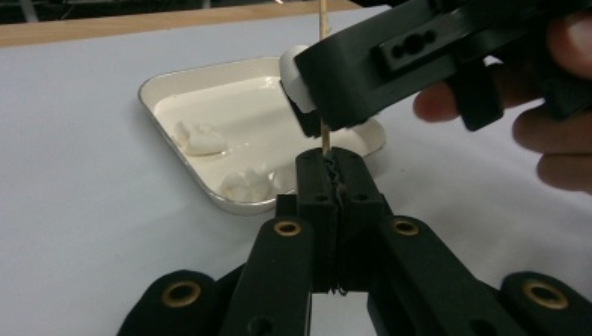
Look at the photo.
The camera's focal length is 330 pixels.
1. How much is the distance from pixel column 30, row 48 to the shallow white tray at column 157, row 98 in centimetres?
13.6 centimeters.
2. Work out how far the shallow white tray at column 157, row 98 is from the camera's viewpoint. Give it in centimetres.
25.2 centimeters.
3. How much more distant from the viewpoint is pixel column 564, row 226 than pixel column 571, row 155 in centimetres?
11.8 centimeters.
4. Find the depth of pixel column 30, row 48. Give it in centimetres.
28.0 centimeters.
